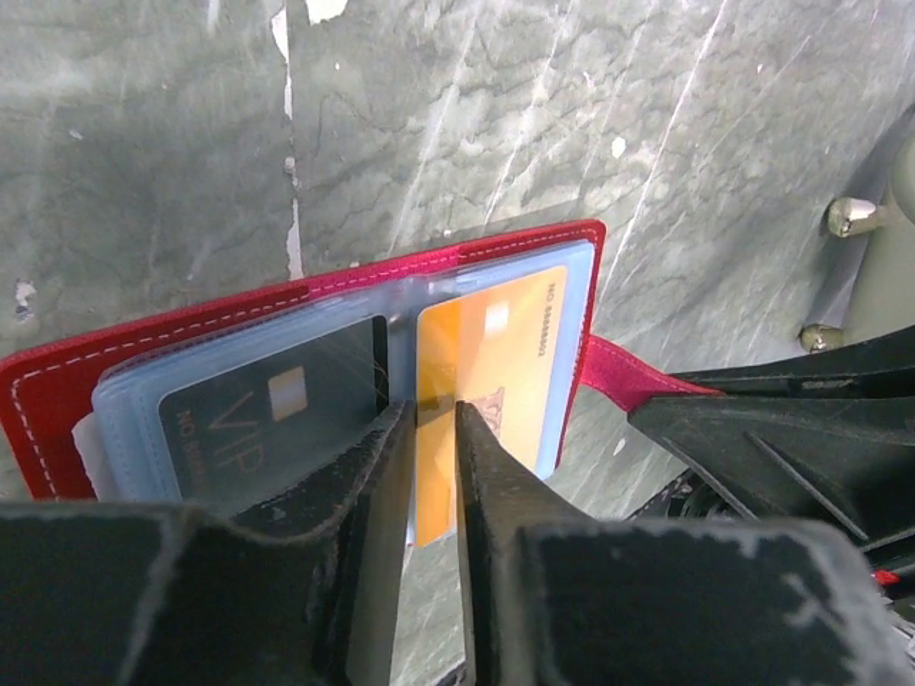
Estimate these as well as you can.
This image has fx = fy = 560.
**Please estimate how far the gold VIP card near (488, 342) lies ahead of the gripper tips along its pointing axis. No need to be exact.**
Roughly 18 mm

**Are the gripper and the gold VIP card near (488, 342) aligned to within 30 mm?**
Yes

**Is 200 mm more than the distance from the fingertips to the red card holder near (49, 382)?**
Yes

**gripper has to go left to reach the dark VIP card near (249, 429)?**
Yes

